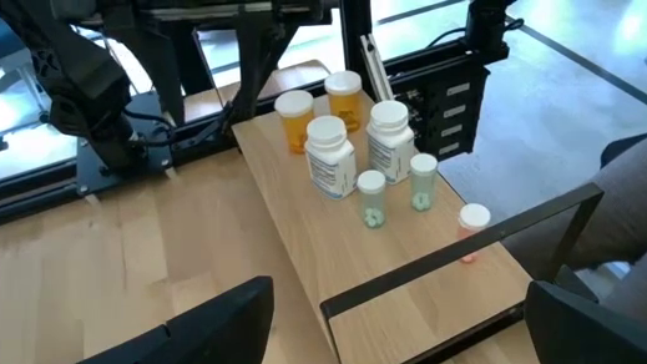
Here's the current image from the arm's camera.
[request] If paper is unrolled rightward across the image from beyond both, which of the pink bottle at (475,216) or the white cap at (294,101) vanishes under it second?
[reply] the pink bottle
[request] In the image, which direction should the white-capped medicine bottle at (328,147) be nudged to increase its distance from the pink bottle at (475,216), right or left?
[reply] left
